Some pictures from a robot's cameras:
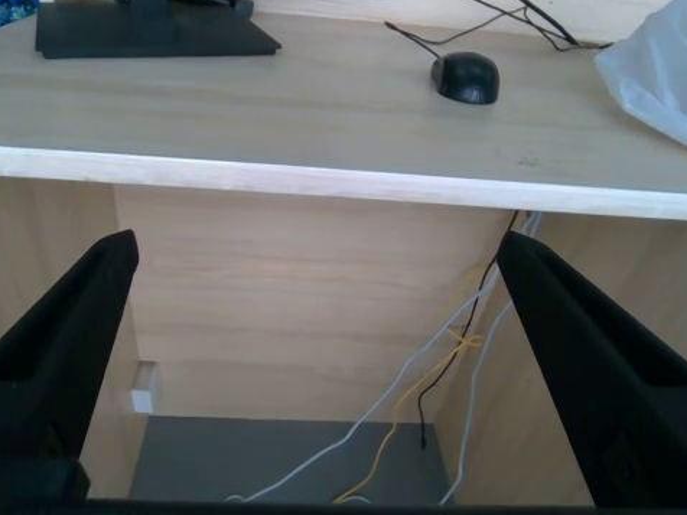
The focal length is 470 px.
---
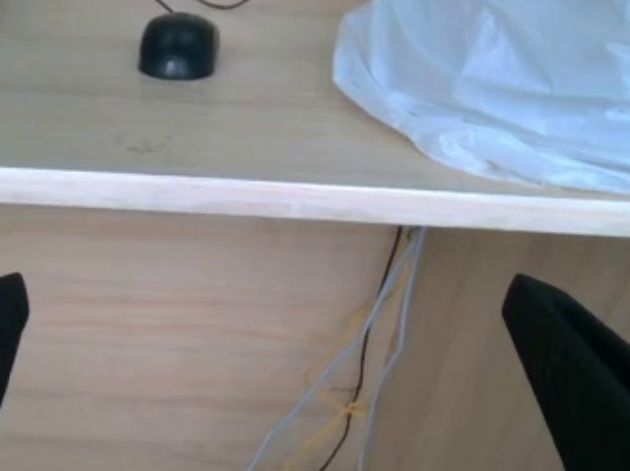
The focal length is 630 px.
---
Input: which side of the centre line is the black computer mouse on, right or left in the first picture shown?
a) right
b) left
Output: a
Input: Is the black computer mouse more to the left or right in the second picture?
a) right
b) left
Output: b
